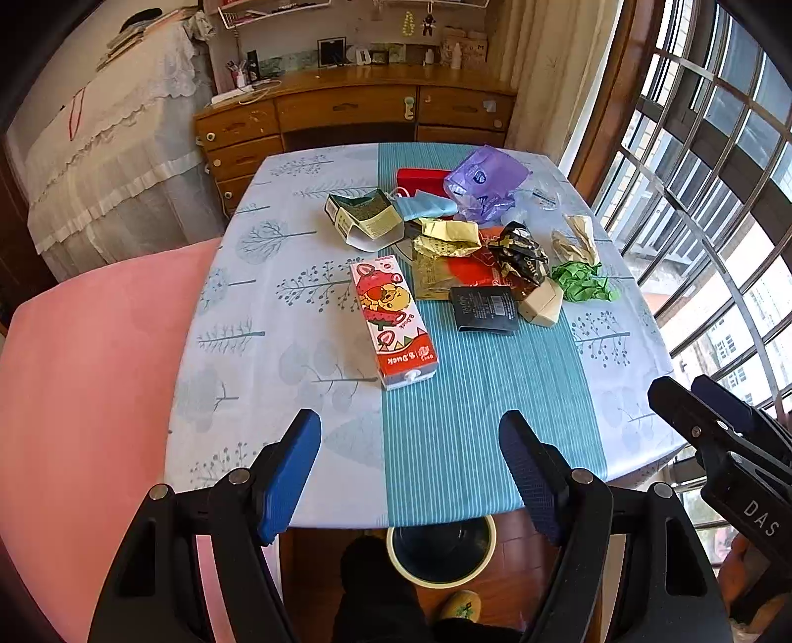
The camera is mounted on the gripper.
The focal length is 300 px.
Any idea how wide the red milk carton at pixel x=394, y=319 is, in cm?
5.2
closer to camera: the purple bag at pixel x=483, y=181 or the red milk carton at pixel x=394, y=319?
red milk carton
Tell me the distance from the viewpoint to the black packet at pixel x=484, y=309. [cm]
32.5
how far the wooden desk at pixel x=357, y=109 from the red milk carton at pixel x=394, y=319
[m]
0.964
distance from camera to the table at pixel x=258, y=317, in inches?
13.1
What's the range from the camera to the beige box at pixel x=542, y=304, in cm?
32.8
